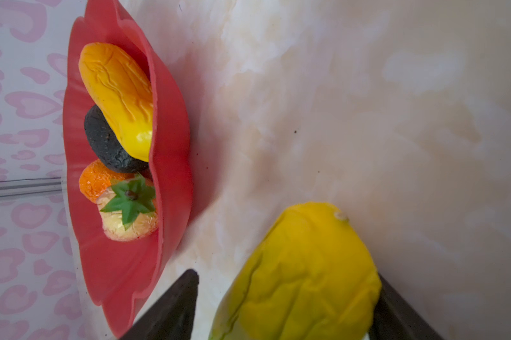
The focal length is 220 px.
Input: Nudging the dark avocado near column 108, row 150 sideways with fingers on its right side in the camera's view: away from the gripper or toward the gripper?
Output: Away from the gripper.
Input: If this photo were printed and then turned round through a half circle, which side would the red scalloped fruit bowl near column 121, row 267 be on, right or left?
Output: Right.
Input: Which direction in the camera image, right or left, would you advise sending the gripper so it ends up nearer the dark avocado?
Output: Left.
